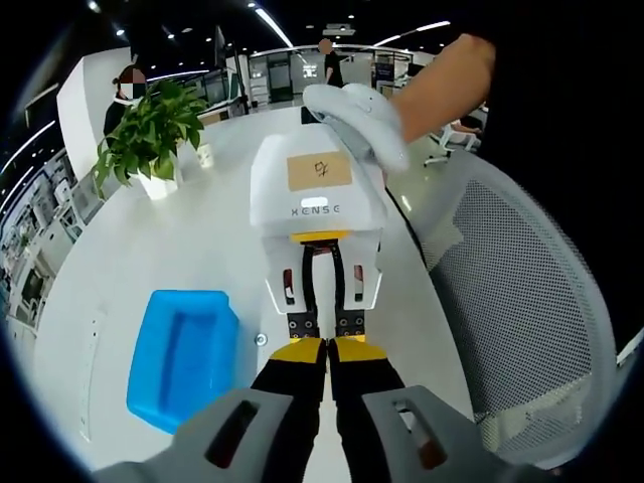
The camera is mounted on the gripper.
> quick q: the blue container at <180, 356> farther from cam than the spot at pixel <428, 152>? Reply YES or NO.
NO
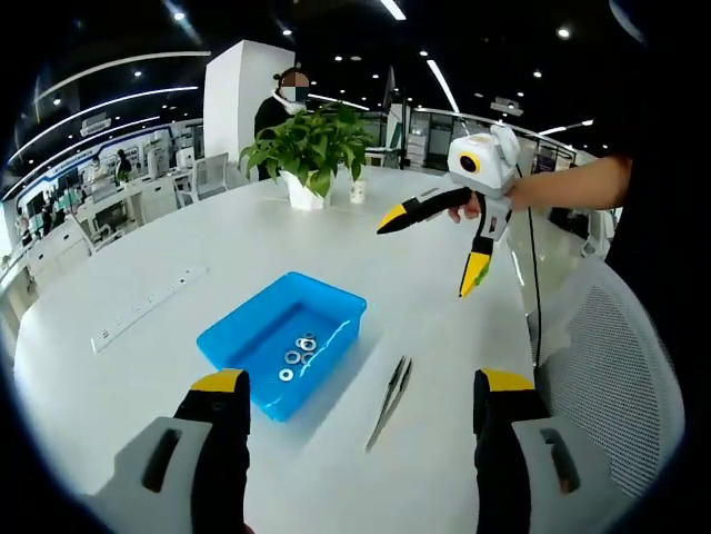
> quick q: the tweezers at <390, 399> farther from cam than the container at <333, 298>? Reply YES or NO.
NO
